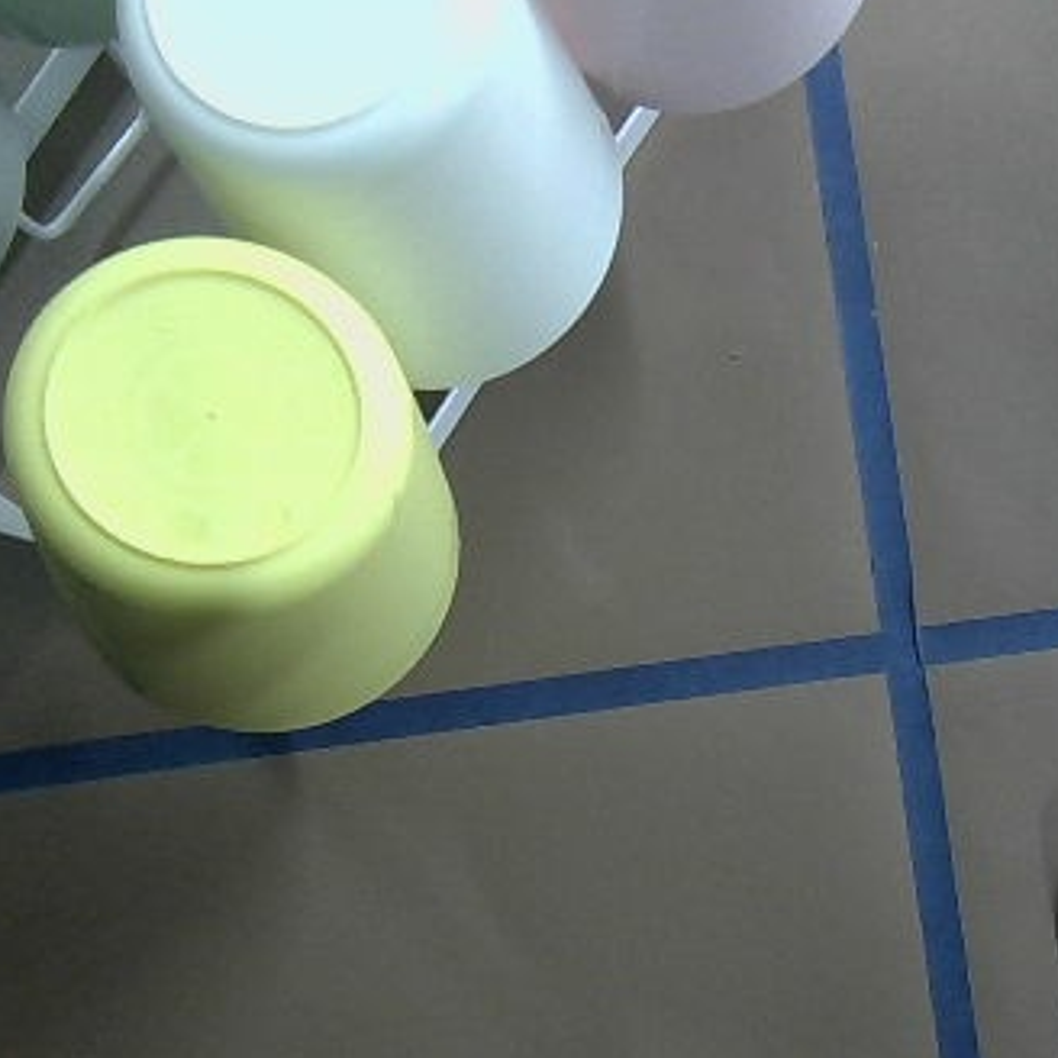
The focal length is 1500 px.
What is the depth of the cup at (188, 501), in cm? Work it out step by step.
True size ≈ 5.7 cm
Edge pixels: (43, 559), (418, 410)
Size in the image = √((418 - 43)² + (559 - 410)²) = 404 px
Depth = focal length · true size / size in the image = 1500 · 5.7 / 404 = 21.2 cm
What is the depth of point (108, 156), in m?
0.371
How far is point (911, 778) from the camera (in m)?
0.370
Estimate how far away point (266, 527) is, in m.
0.216
